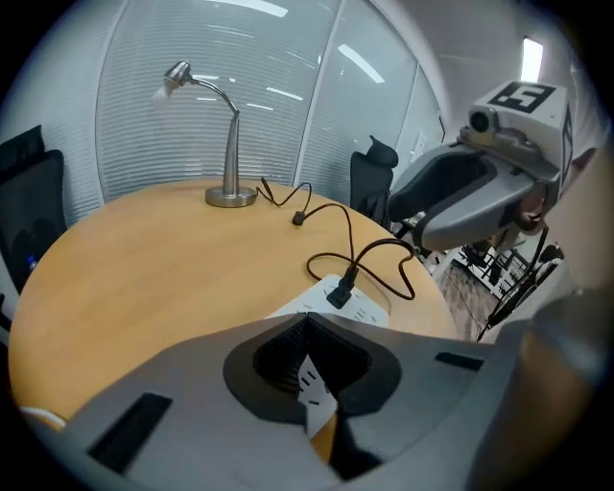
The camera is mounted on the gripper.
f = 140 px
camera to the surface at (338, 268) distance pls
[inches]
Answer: 9.3 in.
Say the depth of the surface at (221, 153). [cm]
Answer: 58.7 cm.
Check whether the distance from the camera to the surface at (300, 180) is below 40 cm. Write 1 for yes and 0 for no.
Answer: 0
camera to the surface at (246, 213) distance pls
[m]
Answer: 0.346 m.
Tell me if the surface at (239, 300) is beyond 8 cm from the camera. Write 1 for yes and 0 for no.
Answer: 1
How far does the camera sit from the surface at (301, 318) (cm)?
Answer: 9.7 cm.
